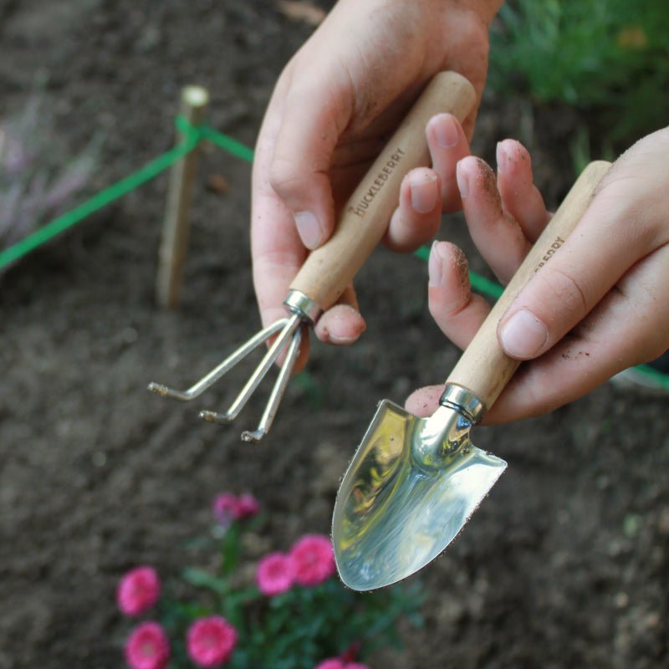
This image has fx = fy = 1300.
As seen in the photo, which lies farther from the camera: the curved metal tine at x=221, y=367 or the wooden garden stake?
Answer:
The wooden garden stake is farther.
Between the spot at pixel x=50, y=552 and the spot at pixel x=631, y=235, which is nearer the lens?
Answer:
That would be the spot at pixel x=631, y=235.
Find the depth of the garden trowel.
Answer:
That's 503 millimetres.
